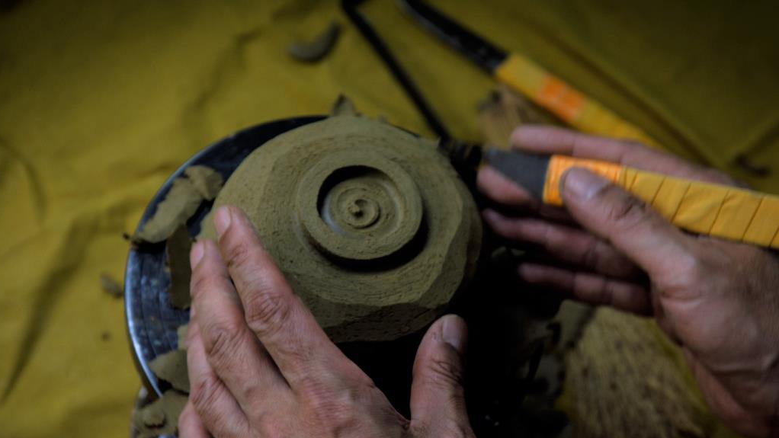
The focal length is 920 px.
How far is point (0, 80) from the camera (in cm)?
59.8
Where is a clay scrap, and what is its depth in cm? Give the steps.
Location: (180, 203)
Edge pixels: (138, 242), (215, 171)
Size in the image = sqrt((215 - 138)^2 + (242 - 171)^2) = 105 px
Physical size: about 4.9 cm
Depth = focal length * physical size / size in the image = 920 * 4.9 / 105 = 42.9 cm
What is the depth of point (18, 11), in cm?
61.1
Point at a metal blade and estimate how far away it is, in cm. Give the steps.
Location: (520, 168)
Edge pixels: (484, 151), (545, 180)
Size in the image = sqrt((545 - 484)^2 + (180 - 151)^2) = 68 px
Physical size: about 3.0 cm
Depth = focal length * physical size / size in the image = 920 * 3.0 / 68 = 40.6 cm
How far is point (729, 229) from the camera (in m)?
0.383
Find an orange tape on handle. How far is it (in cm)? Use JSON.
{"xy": [703, 206], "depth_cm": 38.3}
